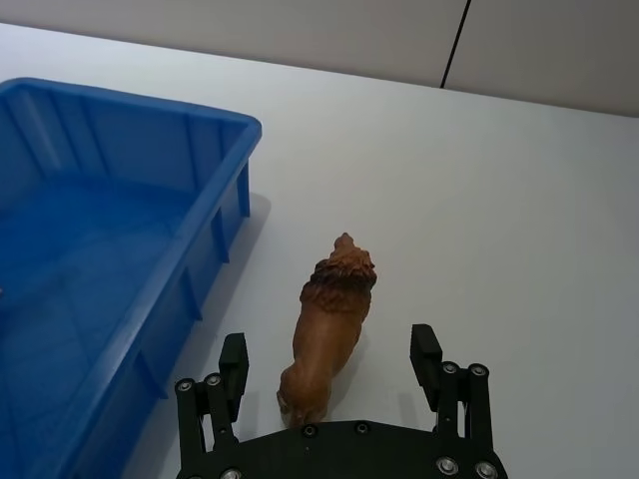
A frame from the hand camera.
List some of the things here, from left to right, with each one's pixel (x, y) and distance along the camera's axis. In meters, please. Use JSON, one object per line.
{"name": "blue plastic bin", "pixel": [121, 213], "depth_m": 0.288}
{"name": "brown lion figurine", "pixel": [335, 299], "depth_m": 0.180}

